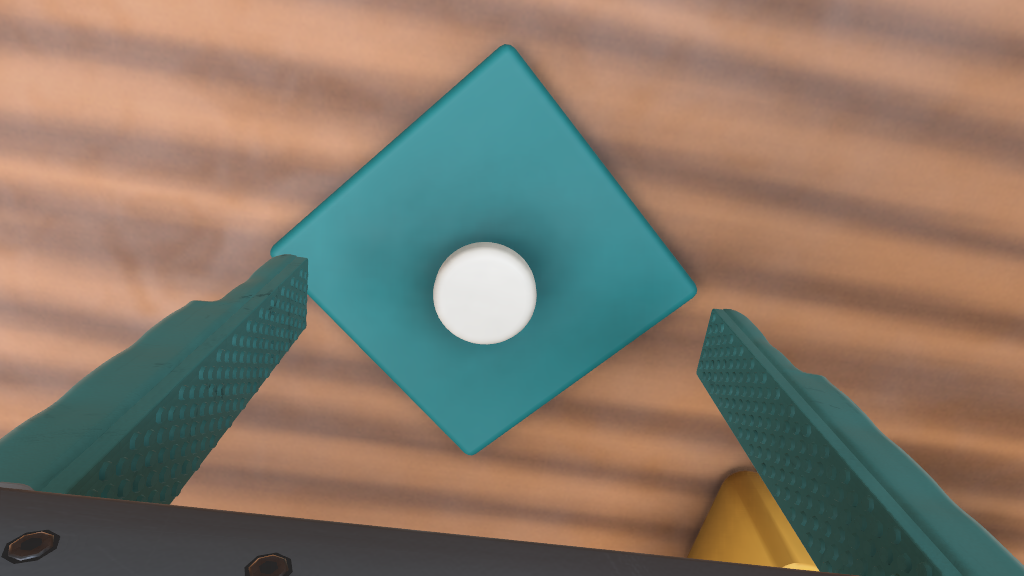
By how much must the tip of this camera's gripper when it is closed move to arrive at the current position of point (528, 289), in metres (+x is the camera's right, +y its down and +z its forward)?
(0.007, -0.009, 0.011)

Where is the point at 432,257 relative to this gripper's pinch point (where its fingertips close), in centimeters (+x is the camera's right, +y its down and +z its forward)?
(-2.9, -2.1, 3.6)

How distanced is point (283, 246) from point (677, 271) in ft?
0.493

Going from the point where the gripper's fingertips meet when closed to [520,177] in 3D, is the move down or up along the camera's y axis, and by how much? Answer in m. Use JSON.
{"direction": "up", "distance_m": 0.050}

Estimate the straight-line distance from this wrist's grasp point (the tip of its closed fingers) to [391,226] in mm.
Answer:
63

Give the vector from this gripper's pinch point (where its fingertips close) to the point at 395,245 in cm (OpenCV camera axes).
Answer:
(-4.3, -2.6, 3.4)

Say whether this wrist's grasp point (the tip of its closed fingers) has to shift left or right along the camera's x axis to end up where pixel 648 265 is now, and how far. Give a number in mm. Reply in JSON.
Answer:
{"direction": "right", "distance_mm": 53}

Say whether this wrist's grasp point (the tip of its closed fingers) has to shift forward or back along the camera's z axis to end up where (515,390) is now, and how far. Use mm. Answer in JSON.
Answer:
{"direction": "forward", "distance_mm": 55}

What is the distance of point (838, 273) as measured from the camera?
25.6 centimetres

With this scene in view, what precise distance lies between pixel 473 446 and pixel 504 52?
157 millimetres

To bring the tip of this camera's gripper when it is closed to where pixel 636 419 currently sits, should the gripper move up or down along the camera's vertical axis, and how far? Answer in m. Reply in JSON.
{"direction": "down", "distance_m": 0.047}

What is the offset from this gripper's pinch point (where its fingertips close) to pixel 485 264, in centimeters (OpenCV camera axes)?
(-0.8, -1.7, 0.7)

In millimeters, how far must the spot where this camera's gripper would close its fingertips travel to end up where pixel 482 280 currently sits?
18

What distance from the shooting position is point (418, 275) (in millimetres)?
246

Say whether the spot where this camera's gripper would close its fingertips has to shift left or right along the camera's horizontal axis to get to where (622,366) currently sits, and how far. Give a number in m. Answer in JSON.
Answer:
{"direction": "right", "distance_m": 0.047}

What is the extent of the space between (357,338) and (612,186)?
11.5cm

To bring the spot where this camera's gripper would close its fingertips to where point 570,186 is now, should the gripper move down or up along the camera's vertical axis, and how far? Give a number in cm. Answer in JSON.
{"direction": "up", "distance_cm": 4.7}

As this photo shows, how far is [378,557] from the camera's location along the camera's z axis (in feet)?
0.233

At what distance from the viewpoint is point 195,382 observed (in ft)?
0.420

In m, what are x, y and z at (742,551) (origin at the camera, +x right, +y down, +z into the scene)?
(0.091, 0.104, 0.254)
